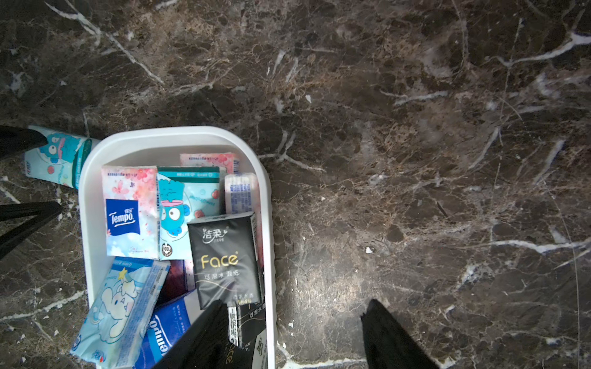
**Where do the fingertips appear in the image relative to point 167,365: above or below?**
above

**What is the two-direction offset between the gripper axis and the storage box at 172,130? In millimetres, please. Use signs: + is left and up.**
(+96, +53)

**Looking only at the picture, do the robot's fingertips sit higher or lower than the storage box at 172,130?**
lower

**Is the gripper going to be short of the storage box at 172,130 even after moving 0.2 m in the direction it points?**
no

